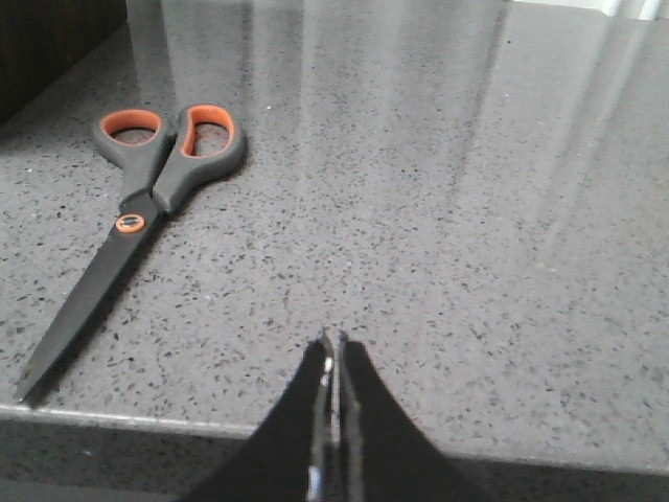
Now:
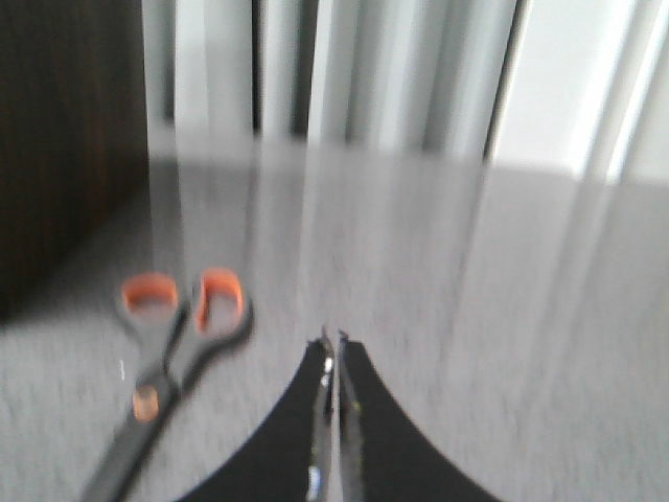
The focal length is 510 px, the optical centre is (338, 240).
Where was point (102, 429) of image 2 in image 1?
[86, 249]
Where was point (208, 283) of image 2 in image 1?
[196, 116]
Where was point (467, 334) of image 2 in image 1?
[482, 164]
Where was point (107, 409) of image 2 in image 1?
[90, 231]
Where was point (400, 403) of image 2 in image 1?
[408, 227]
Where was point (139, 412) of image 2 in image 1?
[125, 234]
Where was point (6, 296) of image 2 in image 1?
out of view
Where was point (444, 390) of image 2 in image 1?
[456, 216]
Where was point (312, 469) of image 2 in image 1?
on the gripper
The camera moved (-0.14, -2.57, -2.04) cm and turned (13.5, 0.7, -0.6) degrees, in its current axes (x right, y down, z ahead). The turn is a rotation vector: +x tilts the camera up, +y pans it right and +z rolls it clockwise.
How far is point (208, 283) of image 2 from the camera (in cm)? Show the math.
In image 1: (196, 116)
Lens distortion: small
Without the rotation = (196, 116) rotated by (-13.5, -0.7, 0.6) degrees = (194, 237)
Shift in y = 237 − 283 = -46 px
Pixels from centre = 237 − 240 = -3 px
Depth = (focal length × move down − pixels from centre × move ahead) ÷ shift = (510 × (-2.57) − (-3) × (-2.04)) ÷ (-46) = (-1310.7 − 6.12) ÷ (-46) = -1316.82 ÷ (-46) = 28.6 cm
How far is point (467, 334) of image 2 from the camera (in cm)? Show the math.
In image 1: (482, 164)
Lens distortion: small
Without the rotation = (482, 164) rotated by (-13.5, -0.7, 0.6) degrees = (474, 286)
Shift in y = 286 − 334 = -48 px
Pixels from centre = 286 − 240 = 46 px
Depth = (focal length × move down − pixels from centre × move ahead) ÷ shift = (510 × (-2.57) − 46 × (-2.04)) ÷ (-48) = (-1310.7 − (-93.84)) ÷ (-48) = -1216.86 ÷ (-48) = 25.4 cm
